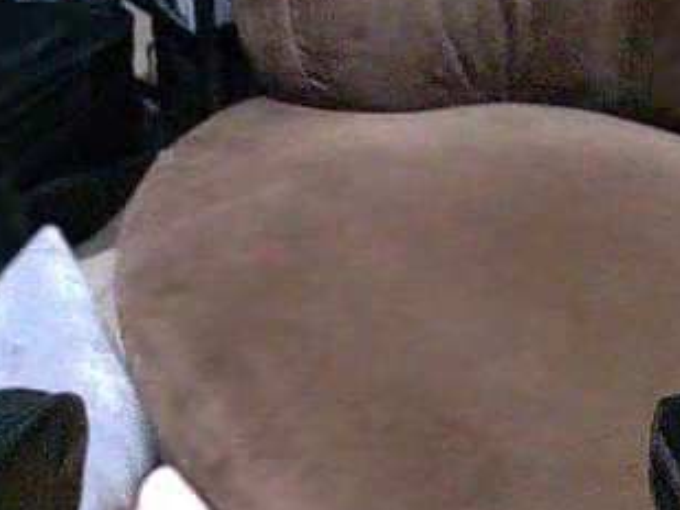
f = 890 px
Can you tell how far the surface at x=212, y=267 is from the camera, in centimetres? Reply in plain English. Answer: 58.7 centimeters from the camera.
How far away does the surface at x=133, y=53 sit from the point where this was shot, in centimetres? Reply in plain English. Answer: 131.3 centimeters or so.
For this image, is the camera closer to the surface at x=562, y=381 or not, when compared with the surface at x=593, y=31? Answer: Yep
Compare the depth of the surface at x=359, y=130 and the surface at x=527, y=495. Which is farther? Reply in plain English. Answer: The surface at x=359, y=130, by depth.
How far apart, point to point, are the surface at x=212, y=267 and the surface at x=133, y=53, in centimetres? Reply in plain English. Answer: They're about 81.4 centimeters apart.
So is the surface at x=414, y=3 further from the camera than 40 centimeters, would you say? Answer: Yep
